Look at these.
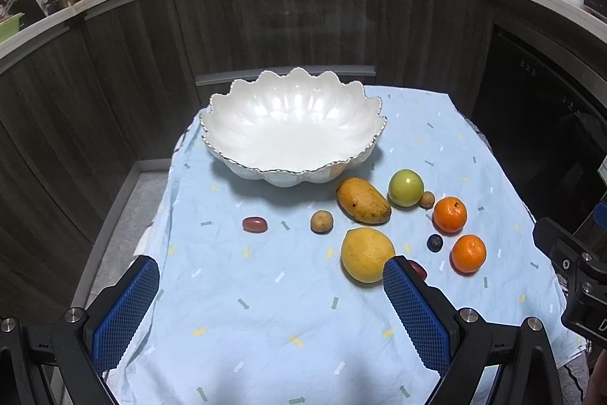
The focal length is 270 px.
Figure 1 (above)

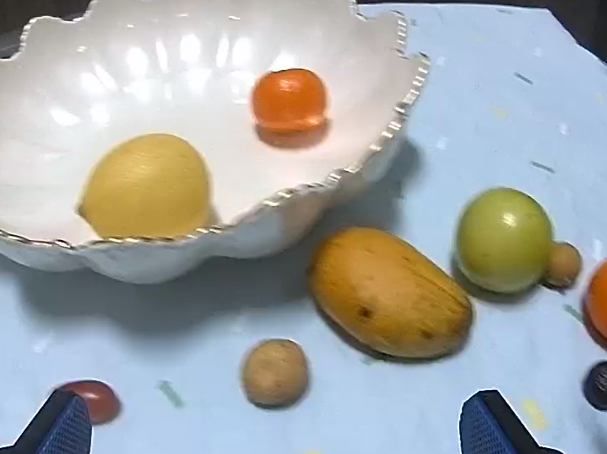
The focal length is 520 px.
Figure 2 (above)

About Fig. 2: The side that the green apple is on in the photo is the right.
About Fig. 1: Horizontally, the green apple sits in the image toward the right.
